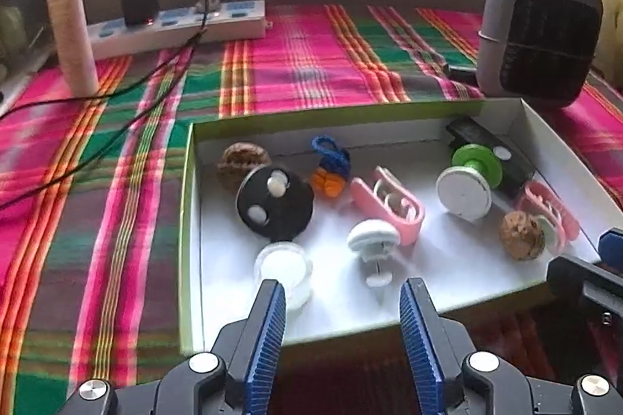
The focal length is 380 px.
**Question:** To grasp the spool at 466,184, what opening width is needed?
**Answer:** 0.029 meters

